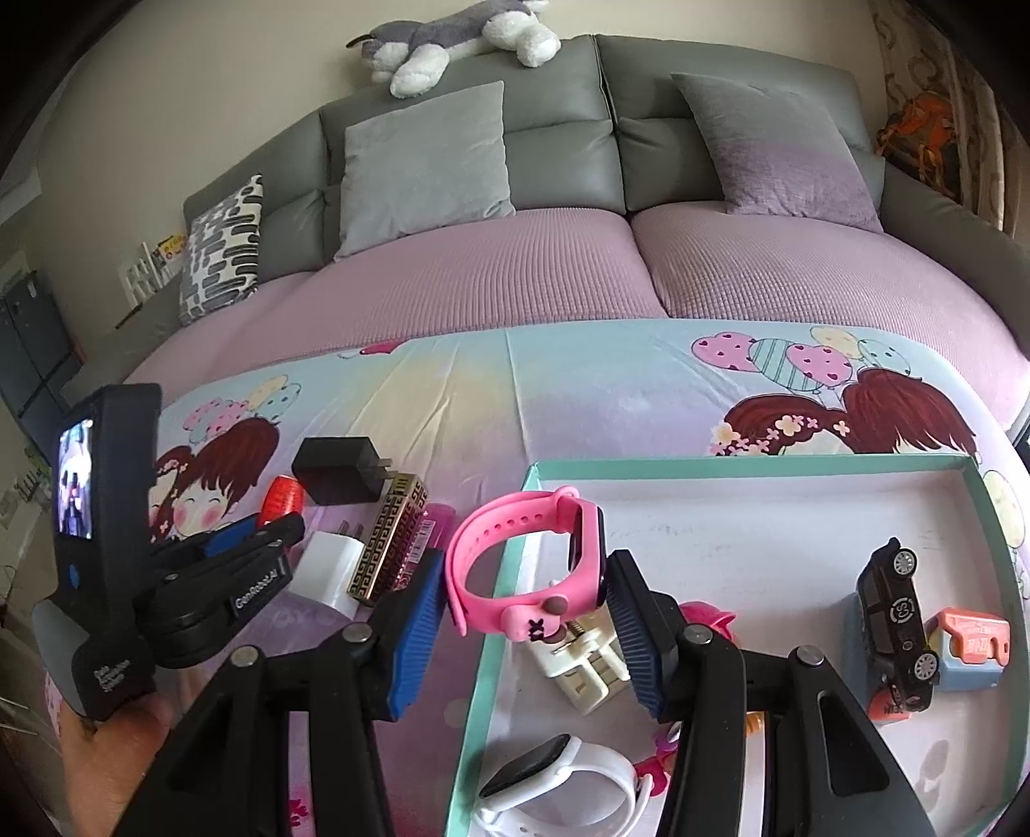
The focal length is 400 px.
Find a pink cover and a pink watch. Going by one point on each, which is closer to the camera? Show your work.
Pink cover: at (716, 266), depth ≈ 41.7 cm
Pink watch: at (523, 617), depth ≈ 9.8 cm
Depths: 9.8 < 41.7
Closer: pink watch
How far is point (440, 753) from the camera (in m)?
0.138
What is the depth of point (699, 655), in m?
0.069
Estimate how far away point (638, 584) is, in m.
0.096
